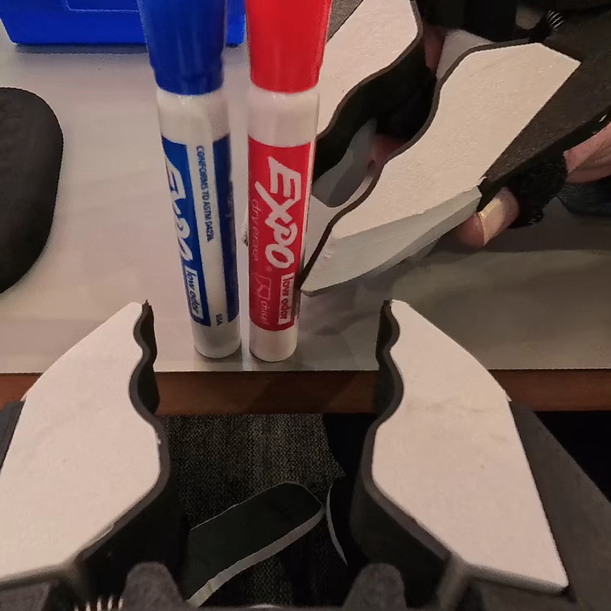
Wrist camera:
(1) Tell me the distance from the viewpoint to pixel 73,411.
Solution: Maybe 7.9 centimetres.
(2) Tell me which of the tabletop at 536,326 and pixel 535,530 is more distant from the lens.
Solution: The tabletop at 536,326, it's more distant.
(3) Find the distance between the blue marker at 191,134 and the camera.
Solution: Somewhere near 10.1 centimetres.
